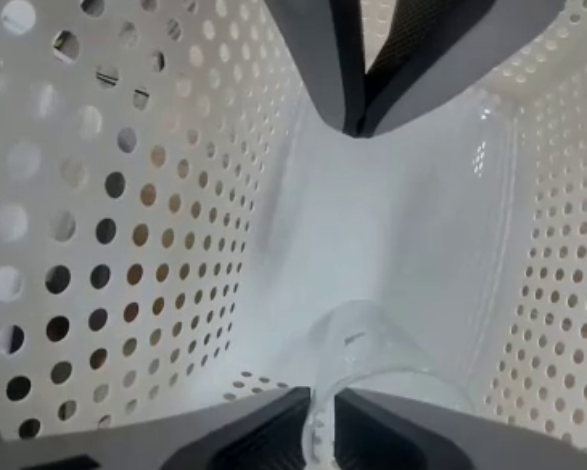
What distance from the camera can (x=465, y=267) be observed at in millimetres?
202

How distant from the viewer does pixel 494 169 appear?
201mm

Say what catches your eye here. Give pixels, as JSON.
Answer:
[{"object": "clear plastic cup", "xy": [385, 353]}]

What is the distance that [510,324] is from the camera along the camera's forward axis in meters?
0.17

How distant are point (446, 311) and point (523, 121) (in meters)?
0.22

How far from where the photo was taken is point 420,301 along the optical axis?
0.21m

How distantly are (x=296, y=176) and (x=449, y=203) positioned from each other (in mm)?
148

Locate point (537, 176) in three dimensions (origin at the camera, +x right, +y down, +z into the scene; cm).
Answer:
(23.4, -6.6, 17.1)

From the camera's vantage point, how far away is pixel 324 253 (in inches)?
8.66

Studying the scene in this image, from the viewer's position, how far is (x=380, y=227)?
0.708ft

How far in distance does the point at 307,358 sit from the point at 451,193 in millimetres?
205

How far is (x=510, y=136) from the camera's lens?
194mm

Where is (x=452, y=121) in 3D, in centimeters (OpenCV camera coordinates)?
(15.6, -11.9, 20.9)

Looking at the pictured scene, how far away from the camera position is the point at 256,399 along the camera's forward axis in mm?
85
